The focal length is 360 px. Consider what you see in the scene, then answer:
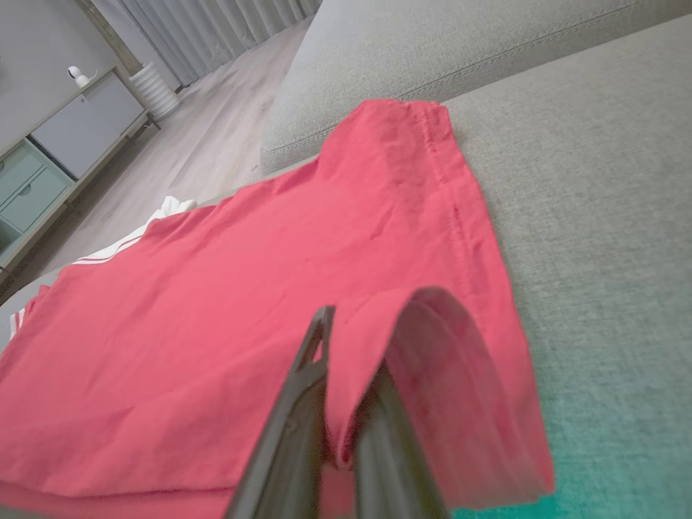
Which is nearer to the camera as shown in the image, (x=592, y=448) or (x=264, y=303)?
(x=592, y=448)

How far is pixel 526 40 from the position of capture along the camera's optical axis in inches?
14.82

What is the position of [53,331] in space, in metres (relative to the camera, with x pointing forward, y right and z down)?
(0.272, -0.236, 0.058)

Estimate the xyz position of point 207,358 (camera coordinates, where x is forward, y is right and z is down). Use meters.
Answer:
(0.167, -0.067, 0.048)

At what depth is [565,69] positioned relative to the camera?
242 mm

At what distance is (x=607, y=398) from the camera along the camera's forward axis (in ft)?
0.321

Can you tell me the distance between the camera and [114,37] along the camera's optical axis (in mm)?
2654

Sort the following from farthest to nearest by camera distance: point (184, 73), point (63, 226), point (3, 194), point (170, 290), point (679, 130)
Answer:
point (184, 73) > point (63, 226) > point (3, 194) > point (170, 290) > point (679, 130)

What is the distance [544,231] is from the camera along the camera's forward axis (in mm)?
145

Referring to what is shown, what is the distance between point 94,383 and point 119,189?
224.6 cm

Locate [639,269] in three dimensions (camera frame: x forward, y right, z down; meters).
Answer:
(0.119, 0.097, 0.003)

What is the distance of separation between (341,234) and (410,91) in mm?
301

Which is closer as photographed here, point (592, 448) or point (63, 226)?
point (592, 448)

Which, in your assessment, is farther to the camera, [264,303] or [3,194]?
[3,194]

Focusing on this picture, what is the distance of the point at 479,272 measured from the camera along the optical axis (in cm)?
13.5

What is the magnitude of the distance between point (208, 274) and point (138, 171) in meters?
2.330

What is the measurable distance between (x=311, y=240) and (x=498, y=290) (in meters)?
0.106

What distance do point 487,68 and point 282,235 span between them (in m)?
0.315

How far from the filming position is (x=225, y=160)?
1.556m

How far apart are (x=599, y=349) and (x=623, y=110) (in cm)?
13.6

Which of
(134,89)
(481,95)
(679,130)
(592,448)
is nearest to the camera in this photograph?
(592,448)

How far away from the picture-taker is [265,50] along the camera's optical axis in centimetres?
280.0

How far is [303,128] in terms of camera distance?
478 mm
